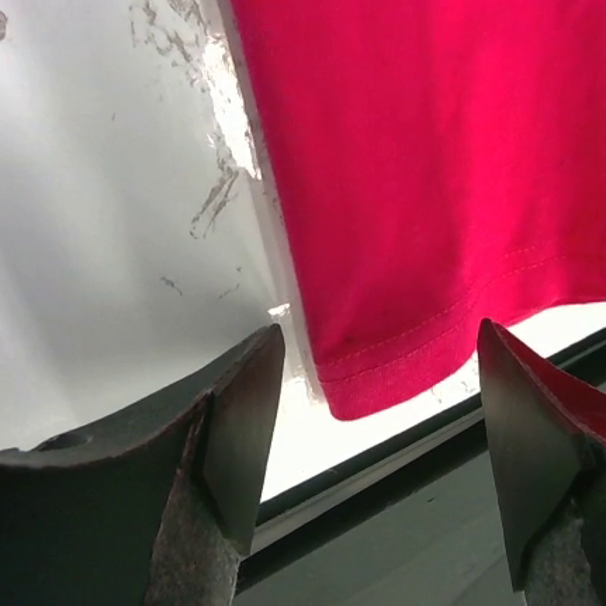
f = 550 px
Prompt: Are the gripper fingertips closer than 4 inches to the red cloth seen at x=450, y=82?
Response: Yep

